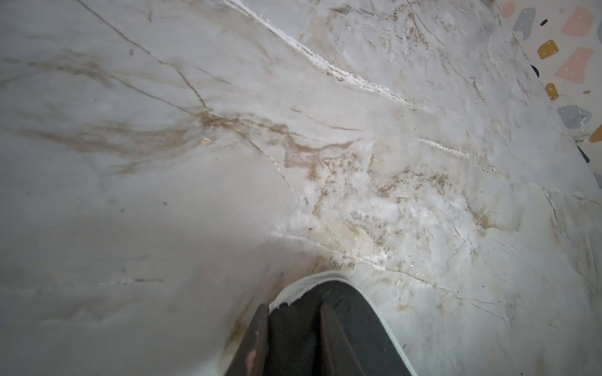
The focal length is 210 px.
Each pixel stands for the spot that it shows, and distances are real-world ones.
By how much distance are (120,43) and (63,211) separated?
0.094m

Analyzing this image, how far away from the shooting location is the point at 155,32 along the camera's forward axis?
0.132 metres

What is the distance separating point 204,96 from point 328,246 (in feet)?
0.400

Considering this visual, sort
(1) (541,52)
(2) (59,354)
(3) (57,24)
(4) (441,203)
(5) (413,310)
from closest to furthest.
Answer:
(2) (59,354) → (3) (57,24) → (5) (413,310) → (4) (441,203) → (1) (541,52)

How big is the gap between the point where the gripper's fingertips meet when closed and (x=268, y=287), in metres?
0.033

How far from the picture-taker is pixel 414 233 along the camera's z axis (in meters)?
0.171

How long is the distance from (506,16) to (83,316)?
61.0cm

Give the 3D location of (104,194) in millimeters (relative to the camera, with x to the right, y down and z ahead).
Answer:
(-97, 0, 106)

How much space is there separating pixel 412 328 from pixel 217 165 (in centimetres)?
17.1

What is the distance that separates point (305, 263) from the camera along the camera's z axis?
0.134m

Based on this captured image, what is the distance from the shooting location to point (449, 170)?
0.663 ft

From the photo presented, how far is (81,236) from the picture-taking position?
10.0 centimetres

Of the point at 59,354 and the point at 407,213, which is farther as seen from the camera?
the point at 407,213

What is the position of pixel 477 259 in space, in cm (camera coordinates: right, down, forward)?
(16.3, 5.4, 19.0)

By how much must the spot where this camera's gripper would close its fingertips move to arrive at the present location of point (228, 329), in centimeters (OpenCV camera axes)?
(-3.7, 1.7, 1.7)

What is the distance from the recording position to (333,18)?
19.1 cm

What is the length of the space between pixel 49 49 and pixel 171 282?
13.2 cm

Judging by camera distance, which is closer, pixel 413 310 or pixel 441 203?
pixel 413 310

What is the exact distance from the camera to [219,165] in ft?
0.422

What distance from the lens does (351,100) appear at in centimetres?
17.8

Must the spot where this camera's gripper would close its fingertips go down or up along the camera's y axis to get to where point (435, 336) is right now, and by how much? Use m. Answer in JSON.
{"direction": "down", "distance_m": 0.048}

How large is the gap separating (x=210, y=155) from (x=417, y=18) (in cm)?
27.2

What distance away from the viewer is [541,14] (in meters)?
0.322

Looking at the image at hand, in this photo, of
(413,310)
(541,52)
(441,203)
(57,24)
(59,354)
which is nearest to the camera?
(59,354)

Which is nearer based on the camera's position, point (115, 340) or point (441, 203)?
point (115, 340)

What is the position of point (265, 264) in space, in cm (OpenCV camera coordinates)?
(-1.9, 3.9, 12.6)

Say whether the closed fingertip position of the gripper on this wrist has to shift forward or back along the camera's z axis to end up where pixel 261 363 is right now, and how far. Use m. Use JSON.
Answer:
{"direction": "back", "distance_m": 0.031}
